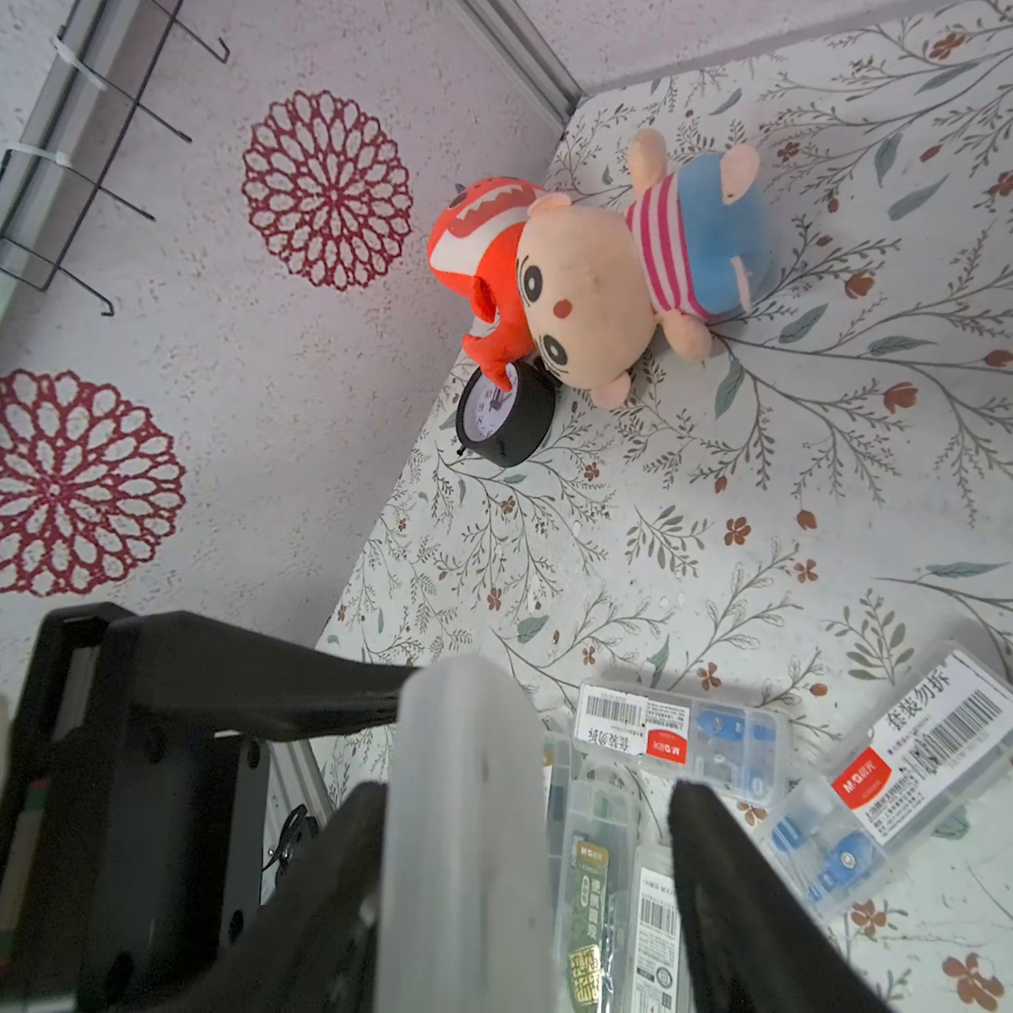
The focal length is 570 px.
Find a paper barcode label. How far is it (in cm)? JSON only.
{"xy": [956, 715], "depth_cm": 22.8}
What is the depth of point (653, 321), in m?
0.388
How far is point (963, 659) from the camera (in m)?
0.232
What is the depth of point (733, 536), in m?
0.338
